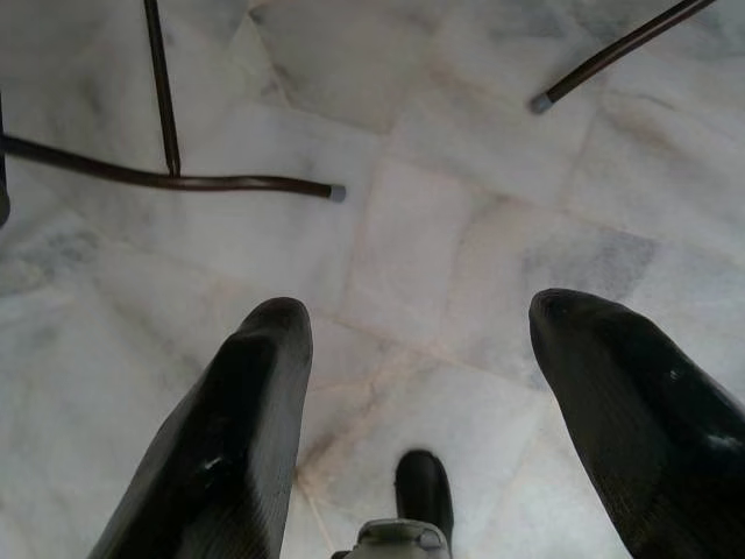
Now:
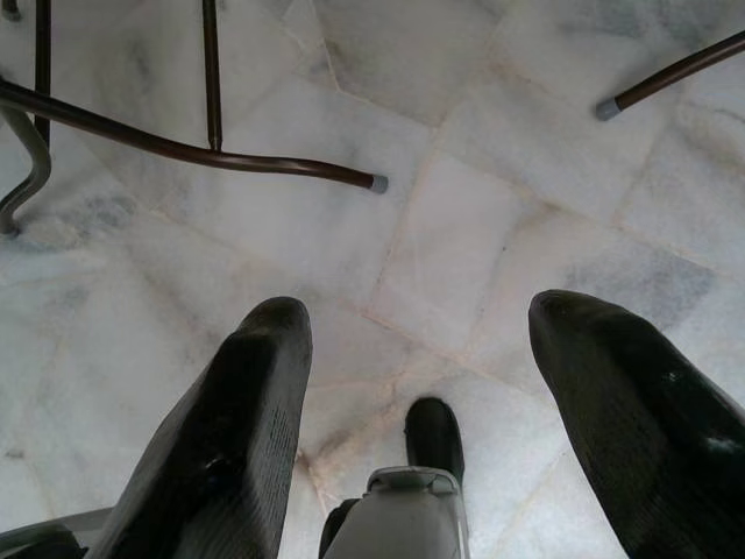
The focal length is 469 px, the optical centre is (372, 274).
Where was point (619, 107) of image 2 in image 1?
[552, 100]
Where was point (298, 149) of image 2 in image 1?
[256, 168]
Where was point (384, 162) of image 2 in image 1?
[340, 172]
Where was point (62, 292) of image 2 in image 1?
[30, 334]
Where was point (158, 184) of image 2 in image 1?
[121, 216]
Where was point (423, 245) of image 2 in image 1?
[385, 246]
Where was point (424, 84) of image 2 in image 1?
[370, 96]
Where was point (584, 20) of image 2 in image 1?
[511, 25]
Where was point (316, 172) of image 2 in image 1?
[275, 187]
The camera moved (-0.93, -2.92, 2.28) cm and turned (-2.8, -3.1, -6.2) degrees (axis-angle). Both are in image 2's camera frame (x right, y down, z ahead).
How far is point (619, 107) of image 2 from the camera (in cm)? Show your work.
Match in image 1: (552, 100)
Lens distortion: small
Corrected for the turn = (552, 100) rotated by (2.8, 3.1, 6.2) degrees = (605, 92)
Shift in y = 92 − 107 = -15 px
Pixels from centre = 92 − 274 = -182 px
Depth = (focal length × move down − pixels from centre × move ahead) ÷ shift = (469 × (-2.92) − (-182) × 2.28) ÷ (-15) = (-1369.48 − (-414.96)) ÷ (-15) = -954.52 ÷ (-15) = 63.6 cm
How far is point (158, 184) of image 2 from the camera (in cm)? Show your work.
Match in image 1: (121, 216)
Lens distortion: small
Corrected for the turn = (121, 216) rotated by (2.8, 3.1, 6.2) degrees = (159, 169)
Shift in y = 169 − 184 = -15 px
Pixels from centre = 169 − 274 = -105 px
Depth = (focal length × move down − pixels from centre × move ahead) ÷ shift = (469 × (-2.92) − (-105) × 2.28) ÷ (-15) = (-1369.48 − (-239.4)) ÷ (-15) = -1130.08 ÷ (-15) = 75.3 cm
